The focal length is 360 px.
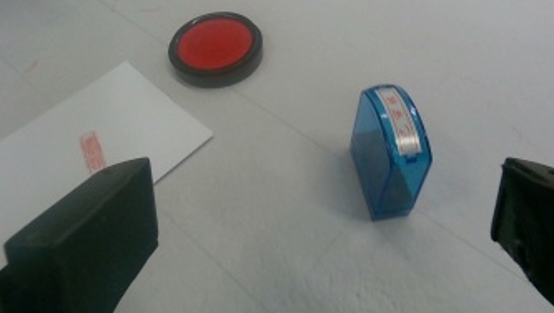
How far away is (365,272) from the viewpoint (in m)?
0.18

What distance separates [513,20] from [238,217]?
0.26 m

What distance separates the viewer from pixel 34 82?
10.90 inches

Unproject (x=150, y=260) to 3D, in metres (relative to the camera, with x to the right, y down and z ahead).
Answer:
(-0.067, 0.055, 0.195)

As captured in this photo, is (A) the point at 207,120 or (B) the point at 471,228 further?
(A) the point at 207,120

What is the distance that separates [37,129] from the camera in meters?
0.25

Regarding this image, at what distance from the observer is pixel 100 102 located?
26.0cm

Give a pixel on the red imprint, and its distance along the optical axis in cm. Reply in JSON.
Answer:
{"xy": [92, 152], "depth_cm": 23.6}

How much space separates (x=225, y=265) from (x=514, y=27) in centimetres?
27.2

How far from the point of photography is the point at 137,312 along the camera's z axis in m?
0.18

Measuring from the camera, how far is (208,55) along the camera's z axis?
10.19 inches

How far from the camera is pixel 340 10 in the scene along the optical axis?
0.29m

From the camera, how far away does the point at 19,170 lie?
23.4cm

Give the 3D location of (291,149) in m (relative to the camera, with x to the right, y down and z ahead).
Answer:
(0.010, -0.005, 0.225)

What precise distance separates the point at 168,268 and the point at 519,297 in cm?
17.5

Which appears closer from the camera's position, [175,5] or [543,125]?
[543,125]

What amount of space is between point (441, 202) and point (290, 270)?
0.301 ft

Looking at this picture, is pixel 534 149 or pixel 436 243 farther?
pixel 534 149
